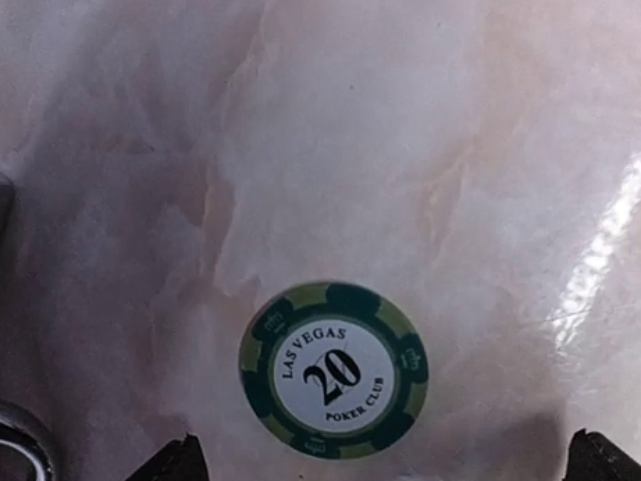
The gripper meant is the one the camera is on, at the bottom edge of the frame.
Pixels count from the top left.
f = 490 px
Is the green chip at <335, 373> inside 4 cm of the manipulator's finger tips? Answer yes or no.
yes
